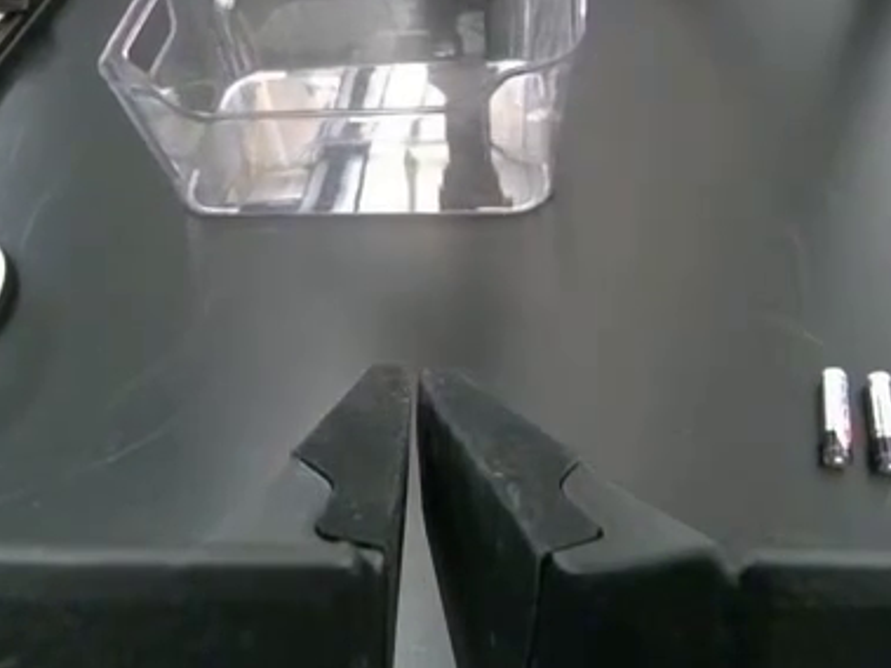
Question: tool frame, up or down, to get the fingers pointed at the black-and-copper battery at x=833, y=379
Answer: Shift down.

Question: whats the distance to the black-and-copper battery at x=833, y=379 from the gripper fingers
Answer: Looks like 32.2 centimeters.

